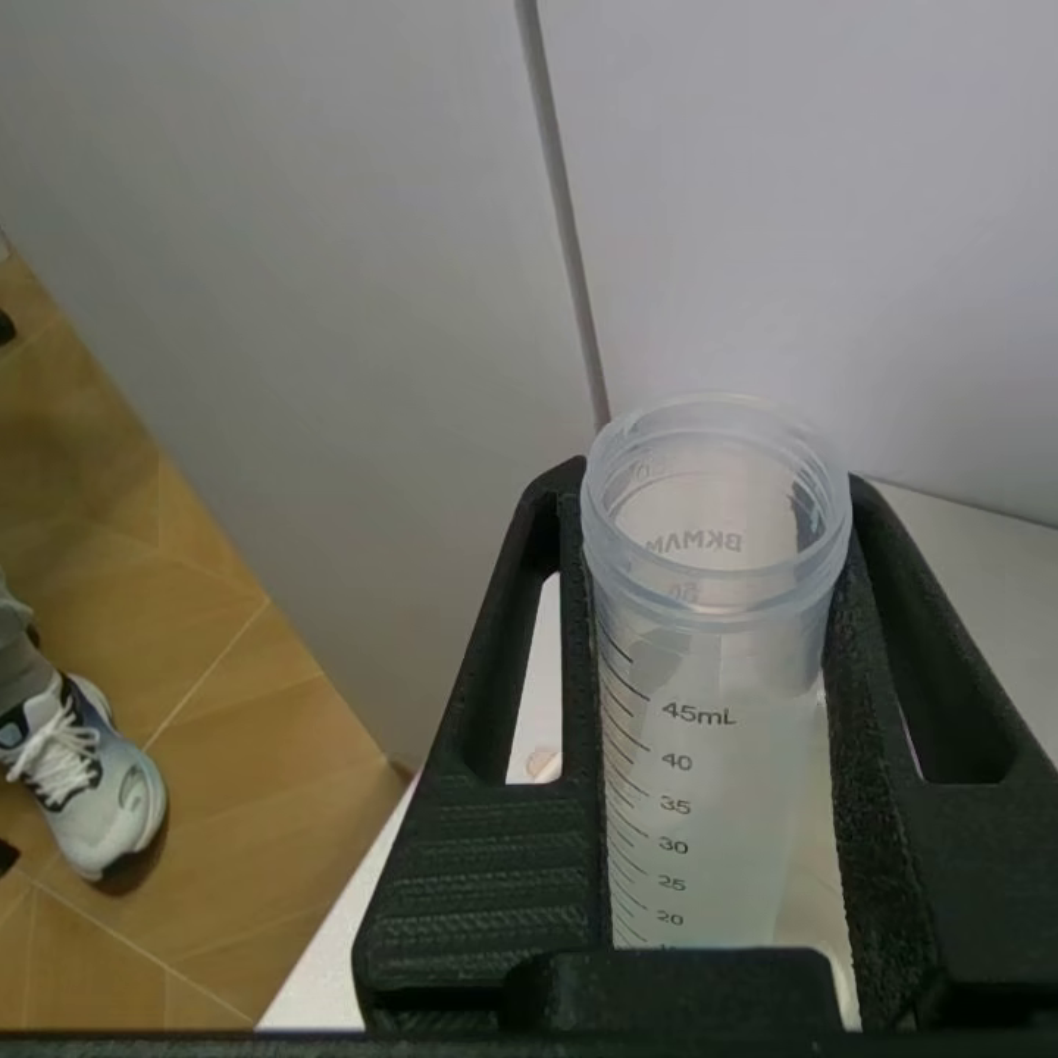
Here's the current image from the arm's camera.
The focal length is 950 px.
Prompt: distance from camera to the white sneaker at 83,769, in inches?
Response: 44.2

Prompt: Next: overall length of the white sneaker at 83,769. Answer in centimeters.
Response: 22.6

